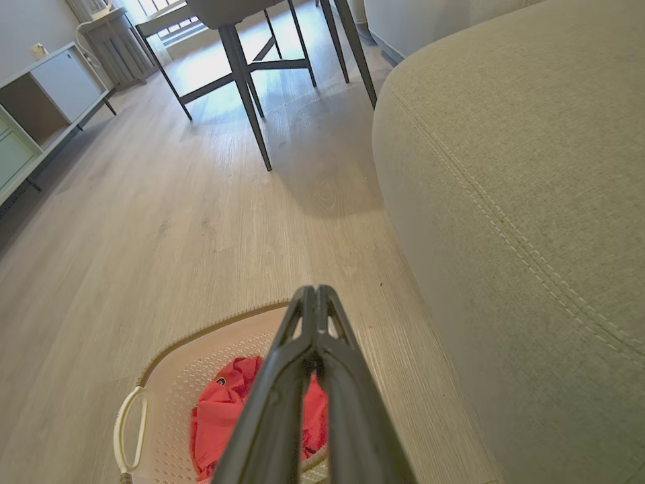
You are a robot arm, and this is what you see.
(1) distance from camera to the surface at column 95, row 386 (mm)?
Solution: 689 millimetres
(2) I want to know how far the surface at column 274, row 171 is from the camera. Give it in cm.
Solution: 107.7 centimetres
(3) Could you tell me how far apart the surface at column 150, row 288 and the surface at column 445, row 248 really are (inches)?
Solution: 32.0 inches
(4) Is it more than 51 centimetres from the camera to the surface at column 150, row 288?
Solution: Yes
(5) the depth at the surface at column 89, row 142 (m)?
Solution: 2.178 metres
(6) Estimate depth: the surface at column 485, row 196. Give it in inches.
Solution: 10.3 inches
